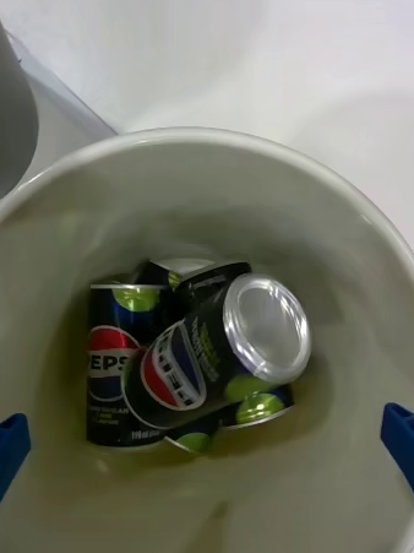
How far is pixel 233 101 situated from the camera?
430 mm

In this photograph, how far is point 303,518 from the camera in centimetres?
22.8

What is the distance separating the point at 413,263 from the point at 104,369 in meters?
0.181

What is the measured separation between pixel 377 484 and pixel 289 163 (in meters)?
0.143

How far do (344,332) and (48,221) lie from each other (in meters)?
0.161

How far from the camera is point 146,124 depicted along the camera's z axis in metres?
0.424

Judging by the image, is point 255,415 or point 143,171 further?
point 255,415

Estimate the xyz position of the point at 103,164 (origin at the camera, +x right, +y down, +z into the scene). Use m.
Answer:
(-0.042, -0.045, 0.197)

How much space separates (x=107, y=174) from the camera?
20.6 centimetres

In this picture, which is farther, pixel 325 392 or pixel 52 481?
pixel 325 392

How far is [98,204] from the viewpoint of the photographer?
230 millimetres

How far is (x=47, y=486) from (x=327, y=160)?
340 mm

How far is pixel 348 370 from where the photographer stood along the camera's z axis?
25.6 centimetres

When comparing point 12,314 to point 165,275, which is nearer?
point 12,314

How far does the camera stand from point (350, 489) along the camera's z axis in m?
0.220

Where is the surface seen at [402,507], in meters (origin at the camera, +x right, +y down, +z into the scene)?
(0.078, 0.092, 0.189)

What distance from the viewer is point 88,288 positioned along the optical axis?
0.299 meters
